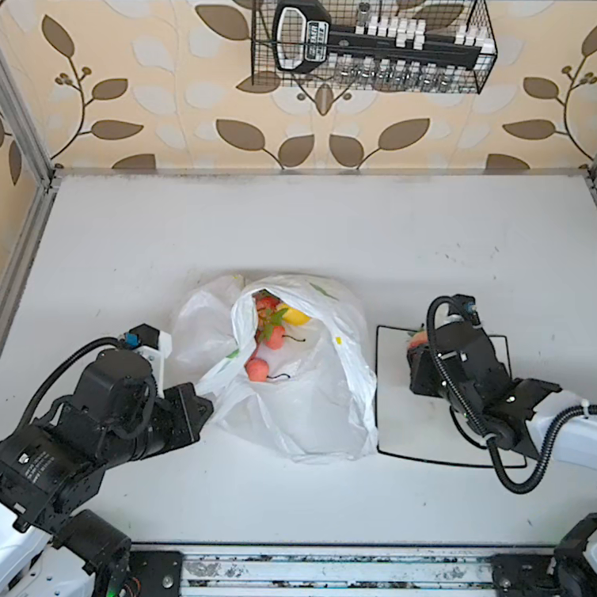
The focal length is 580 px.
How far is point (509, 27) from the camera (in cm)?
100.5
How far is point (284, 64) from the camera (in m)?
0.91
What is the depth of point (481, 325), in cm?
78.4
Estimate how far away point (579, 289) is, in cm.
105.1
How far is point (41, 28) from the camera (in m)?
1.02
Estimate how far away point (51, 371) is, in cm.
69.6
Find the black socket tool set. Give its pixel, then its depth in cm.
(373, 49), 85.9 cm
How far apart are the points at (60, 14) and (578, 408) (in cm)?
96.7
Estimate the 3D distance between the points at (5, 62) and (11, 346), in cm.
51.3
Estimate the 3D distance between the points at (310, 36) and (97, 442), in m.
0.61
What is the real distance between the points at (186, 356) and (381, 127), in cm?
62.6
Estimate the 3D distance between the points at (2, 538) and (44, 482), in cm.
4.9
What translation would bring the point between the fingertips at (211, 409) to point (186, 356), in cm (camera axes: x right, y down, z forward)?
-4.5, -5.0, 8.2
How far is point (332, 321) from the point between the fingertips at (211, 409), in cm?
19.3
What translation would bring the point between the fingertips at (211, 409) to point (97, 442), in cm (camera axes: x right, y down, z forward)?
-7.9, -3.1, -20.3
